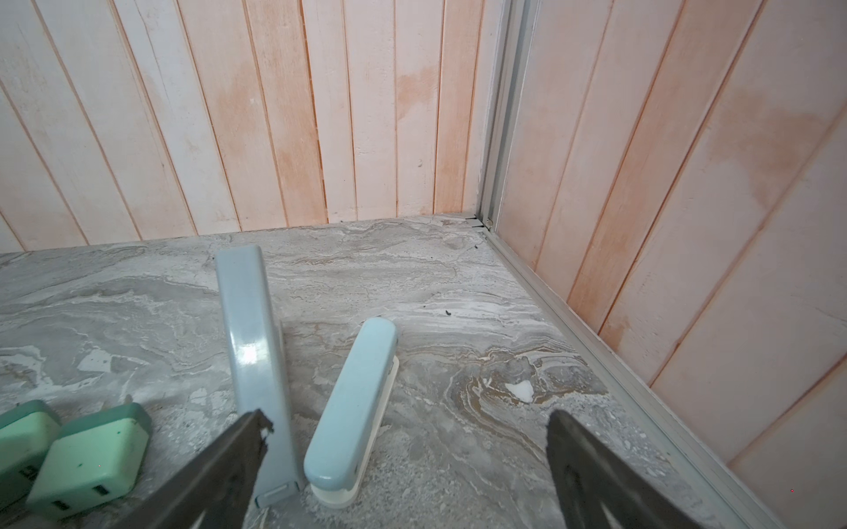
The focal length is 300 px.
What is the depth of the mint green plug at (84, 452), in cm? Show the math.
Physical size ≈ 5.3 cm
Edge pixels: (73, 420), (103, 503)
Size in the image = √((103 − 73)² + (503 − 420)²) = 88 px
Distance from the camera = focal length × physical size / size in the image = 300 × 5.3 / 88 = 18.1 cm
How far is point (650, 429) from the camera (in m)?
0.216
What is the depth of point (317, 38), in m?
0.370
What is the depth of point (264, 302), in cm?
18.7
